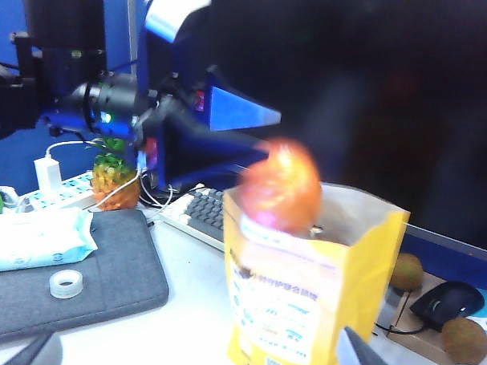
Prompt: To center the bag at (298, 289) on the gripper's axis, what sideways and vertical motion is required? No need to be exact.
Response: Right by 66 mm and down by 181 mm.

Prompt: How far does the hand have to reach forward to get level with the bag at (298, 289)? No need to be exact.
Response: 189 mm.

